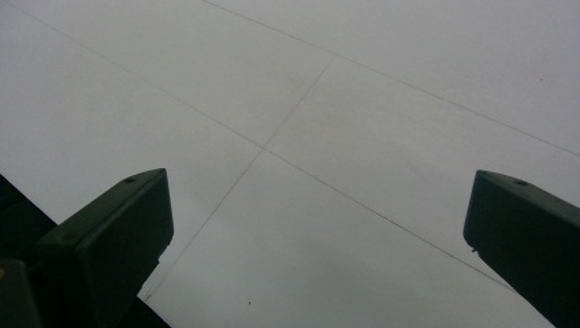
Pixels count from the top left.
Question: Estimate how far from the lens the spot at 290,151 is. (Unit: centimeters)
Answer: Approximately 19.1 centimeters

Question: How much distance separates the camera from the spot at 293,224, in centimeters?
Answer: Approximately 17.1 centimeters

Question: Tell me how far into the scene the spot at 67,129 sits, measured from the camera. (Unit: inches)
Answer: Approximately 8.4 inches

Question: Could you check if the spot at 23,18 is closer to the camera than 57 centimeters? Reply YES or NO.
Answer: YES

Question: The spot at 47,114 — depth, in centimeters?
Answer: Approximately 22.1 centimeters

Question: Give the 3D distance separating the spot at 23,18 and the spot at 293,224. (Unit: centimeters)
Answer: Approximately 31.3 centimeters

